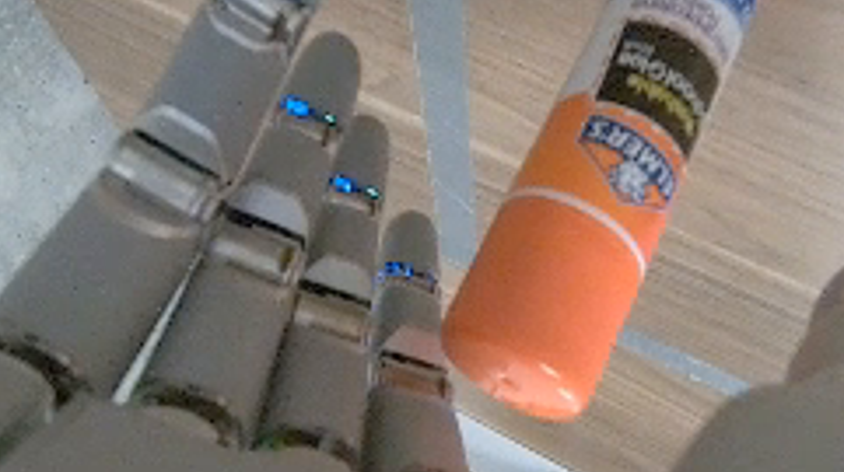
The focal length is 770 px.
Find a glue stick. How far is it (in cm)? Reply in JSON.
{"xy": [625, 131], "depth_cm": 12.7}
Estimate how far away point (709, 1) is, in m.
0.139
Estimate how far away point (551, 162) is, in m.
0.126
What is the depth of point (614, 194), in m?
0.123
